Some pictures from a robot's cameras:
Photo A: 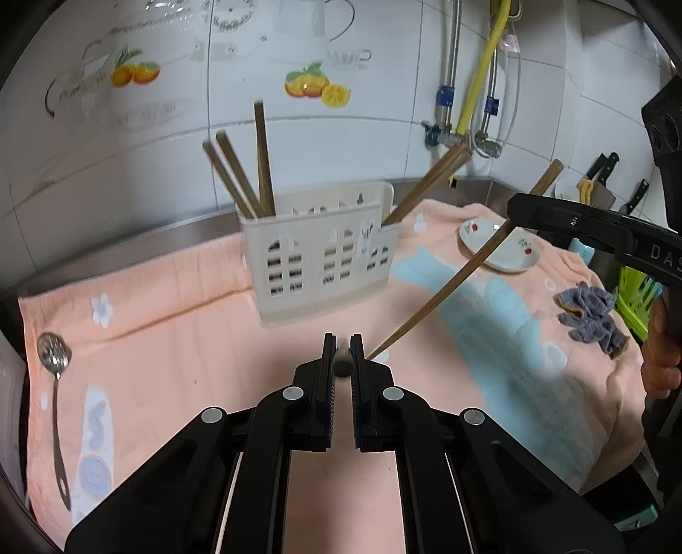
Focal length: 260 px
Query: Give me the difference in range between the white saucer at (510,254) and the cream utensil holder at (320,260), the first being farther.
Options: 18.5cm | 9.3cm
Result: 18.5cm
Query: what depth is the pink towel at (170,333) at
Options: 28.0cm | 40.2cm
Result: 28.0cm
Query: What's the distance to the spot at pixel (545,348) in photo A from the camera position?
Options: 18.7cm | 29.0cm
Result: 29.0cm
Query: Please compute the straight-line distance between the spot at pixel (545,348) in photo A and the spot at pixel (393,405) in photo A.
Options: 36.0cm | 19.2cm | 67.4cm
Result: 36.0cm
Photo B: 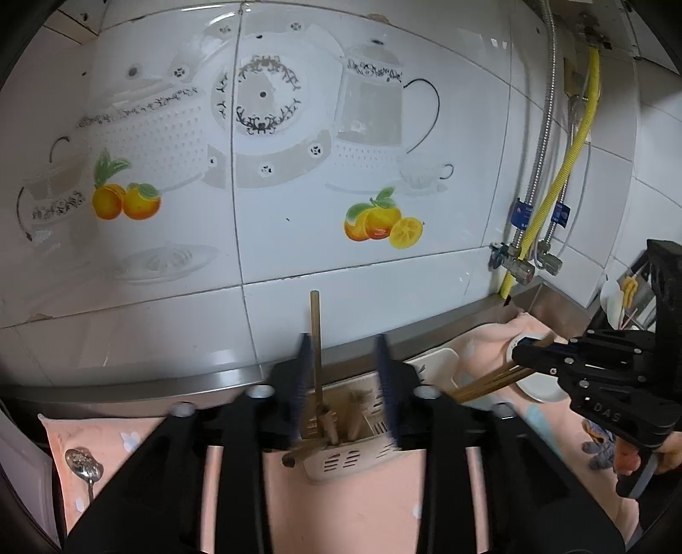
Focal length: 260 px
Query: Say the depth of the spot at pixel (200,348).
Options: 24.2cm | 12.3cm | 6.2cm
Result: 24.2cm
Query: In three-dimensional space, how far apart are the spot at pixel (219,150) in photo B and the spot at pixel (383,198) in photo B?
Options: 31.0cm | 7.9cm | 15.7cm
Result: 15.7cm
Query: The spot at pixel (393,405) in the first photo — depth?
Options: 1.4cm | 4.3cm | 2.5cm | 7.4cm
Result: 7.4cm
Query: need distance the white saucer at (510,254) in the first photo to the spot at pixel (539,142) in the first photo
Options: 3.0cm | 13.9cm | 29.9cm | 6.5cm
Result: 29.9cm
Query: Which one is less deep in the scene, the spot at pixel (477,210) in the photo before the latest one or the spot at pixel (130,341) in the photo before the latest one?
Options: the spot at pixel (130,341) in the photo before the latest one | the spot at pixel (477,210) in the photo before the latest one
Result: the spot at pixel (130,341) in the photo before the latest one
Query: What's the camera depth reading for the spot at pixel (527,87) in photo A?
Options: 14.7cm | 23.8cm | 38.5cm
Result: 38.5cm
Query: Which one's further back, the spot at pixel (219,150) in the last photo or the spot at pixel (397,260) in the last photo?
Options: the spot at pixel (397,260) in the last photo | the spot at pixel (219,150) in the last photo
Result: the spot at pixel (397,260) in the last photo
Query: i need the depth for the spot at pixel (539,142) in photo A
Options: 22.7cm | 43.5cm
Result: 43.5cm
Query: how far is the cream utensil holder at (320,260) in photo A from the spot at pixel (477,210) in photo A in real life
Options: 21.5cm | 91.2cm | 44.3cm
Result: 44.3cm
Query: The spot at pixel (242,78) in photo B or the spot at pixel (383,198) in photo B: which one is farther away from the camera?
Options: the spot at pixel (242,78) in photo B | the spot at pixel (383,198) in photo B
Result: the spot at pixel (383,198) in photo B
